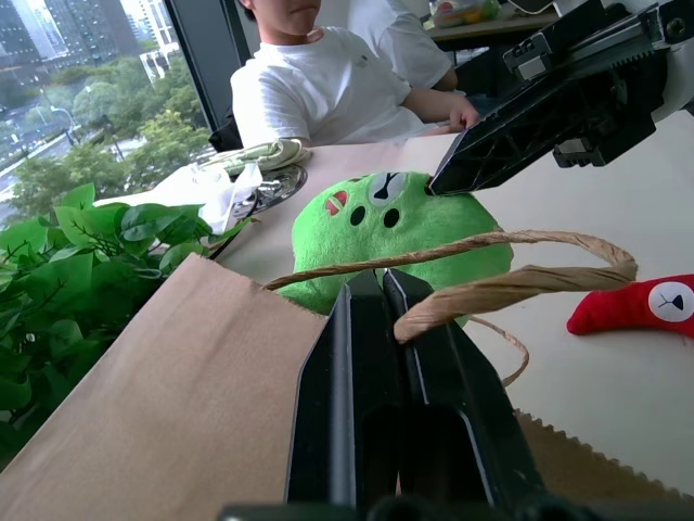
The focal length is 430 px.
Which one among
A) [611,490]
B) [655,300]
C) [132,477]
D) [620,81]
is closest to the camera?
[611,490]

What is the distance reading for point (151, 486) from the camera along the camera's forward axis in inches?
4.95

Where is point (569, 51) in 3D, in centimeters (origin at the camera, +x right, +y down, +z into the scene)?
(8.2, -8.0, 15.7)

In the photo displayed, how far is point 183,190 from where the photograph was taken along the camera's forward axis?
65.8 centimetres

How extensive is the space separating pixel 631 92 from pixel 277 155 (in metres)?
0.593

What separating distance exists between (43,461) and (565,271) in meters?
0.177

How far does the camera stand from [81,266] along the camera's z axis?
0.351m

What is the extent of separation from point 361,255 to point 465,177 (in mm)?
55

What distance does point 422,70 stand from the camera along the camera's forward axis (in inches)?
43.63

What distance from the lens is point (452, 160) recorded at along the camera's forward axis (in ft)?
0.574

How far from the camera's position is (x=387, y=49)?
42.74 inches

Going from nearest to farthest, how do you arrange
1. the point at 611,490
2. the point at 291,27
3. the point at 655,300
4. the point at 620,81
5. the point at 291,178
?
the point at 611,490
the point at 620,81
the point at 655,300
the point at 291,178
the point at 291,27

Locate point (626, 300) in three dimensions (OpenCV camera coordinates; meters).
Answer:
(0.177, 0.022, 0.271)

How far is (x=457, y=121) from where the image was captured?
0.969 m

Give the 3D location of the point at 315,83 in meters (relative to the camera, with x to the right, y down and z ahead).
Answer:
(-0.072, -0.391, 0.914)

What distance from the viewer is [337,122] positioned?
0.937 m

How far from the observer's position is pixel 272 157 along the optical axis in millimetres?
697

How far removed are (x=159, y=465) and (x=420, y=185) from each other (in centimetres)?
14.1

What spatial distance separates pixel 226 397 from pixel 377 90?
37.12 inches

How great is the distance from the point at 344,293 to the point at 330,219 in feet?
0.386

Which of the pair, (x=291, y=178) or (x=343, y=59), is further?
(x=343, y=59)

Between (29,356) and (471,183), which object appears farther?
(29,356)

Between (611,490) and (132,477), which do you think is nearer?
(611,490)
